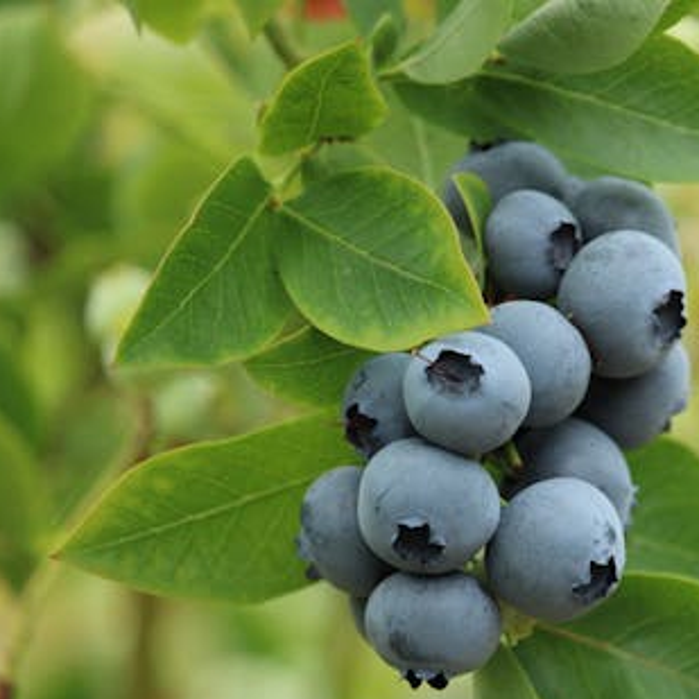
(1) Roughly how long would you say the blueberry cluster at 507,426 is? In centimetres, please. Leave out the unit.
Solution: 5.5
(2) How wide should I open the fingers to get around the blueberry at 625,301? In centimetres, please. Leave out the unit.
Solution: 1.5
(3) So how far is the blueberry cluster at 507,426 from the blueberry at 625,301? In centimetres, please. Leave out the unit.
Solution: 1.9
